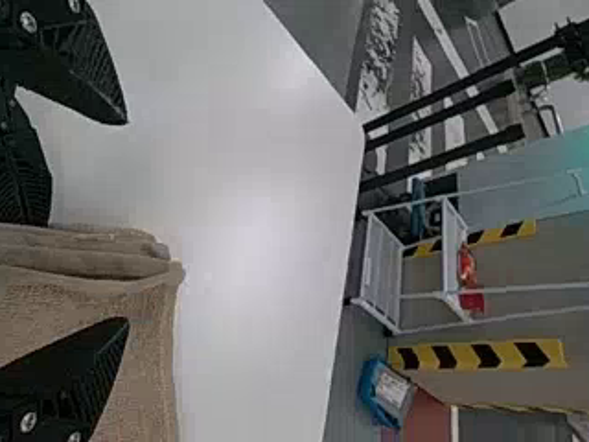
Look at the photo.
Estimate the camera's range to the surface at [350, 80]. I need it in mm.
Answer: 2581 mm.
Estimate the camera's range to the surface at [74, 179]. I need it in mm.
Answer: 306 mm.
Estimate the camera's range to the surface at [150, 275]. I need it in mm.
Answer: 290 mm.
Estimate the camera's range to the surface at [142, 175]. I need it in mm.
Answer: 351 mm.
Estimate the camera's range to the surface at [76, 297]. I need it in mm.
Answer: 270 mm.
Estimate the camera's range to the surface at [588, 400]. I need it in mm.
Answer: 1940 mm.
